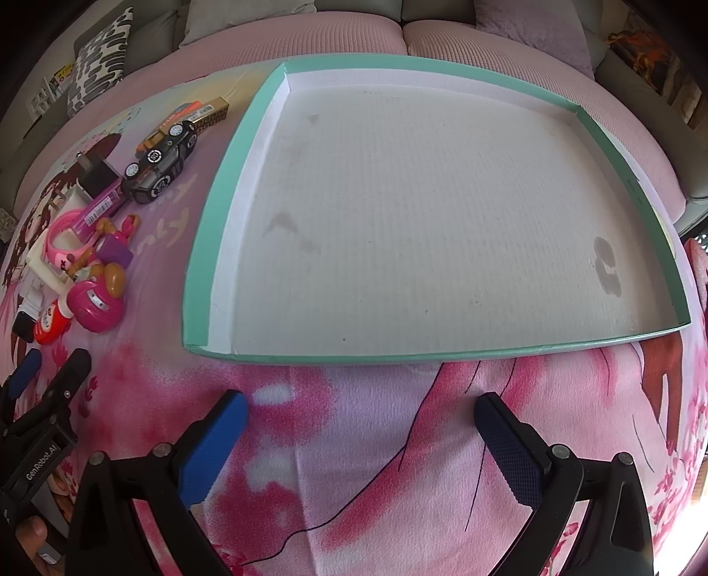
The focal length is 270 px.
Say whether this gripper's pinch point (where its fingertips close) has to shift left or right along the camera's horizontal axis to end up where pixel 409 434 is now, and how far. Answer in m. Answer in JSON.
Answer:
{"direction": "right", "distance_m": 0.019}

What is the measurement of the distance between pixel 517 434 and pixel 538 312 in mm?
64

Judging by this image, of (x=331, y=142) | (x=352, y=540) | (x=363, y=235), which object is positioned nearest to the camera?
(x=352, y=540)

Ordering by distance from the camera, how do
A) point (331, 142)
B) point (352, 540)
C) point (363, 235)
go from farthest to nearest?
1. point (331, 142)
2. point (363, 235)
3. point (352, 540)

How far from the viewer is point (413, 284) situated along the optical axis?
0.114m

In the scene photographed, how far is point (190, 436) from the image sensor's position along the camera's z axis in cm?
7.1

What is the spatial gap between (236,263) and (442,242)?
0.098 meters

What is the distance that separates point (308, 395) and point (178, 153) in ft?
0.605

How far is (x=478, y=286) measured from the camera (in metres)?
0.113

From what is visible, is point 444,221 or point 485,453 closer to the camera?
point 485,453

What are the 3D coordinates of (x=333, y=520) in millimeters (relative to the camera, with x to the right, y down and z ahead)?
(-10, 84, 87)

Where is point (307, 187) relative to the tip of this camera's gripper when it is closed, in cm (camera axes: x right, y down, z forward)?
(-2.8, -10.3, 0.3)

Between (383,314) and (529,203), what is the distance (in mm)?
112

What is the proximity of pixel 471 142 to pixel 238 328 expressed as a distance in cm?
17.7

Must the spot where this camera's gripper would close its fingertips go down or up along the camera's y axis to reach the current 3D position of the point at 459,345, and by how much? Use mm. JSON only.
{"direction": "up", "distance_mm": 23}

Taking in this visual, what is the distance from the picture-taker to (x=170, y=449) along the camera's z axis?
6.3cm

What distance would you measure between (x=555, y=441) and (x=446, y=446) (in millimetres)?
57

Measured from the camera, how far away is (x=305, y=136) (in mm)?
147

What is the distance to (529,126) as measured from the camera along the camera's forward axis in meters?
0.156

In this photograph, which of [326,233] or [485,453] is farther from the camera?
[326,233]

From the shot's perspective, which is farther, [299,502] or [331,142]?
[331,142]

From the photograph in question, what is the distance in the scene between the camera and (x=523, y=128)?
15.4cm

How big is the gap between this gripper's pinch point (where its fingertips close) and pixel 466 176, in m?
0.129

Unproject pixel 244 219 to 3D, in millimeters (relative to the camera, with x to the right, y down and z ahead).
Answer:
(-59, -49, 126)

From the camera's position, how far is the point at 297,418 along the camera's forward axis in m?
0.101

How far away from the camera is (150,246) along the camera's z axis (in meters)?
0.130

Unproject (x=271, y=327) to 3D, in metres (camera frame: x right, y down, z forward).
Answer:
(-0.037, 0.006, 0.111)
